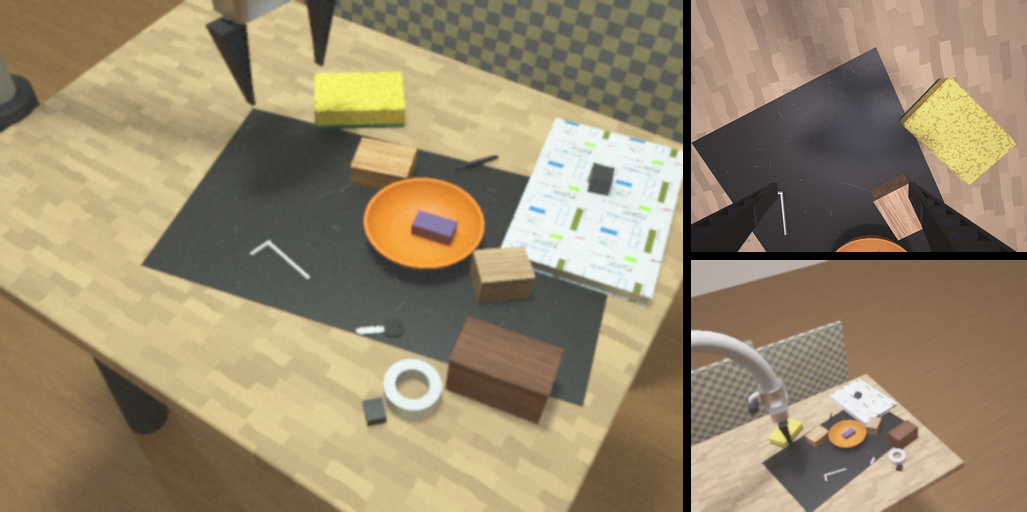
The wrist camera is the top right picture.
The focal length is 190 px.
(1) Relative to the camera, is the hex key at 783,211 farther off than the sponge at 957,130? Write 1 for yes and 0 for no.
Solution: 1
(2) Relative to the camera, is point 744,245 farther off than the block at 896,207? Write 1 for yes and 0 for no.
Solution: 1
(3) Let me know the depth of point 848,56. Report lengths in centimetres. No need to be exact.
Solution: approximately 22 cm
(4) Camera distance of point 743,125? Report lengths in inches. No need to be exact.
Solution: approximately 10 in
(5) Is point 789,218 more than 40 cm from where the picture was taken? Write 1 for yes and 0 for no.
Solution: 0
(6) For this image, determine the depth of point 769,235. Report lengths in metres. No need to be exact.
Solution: approximately 0.28 m
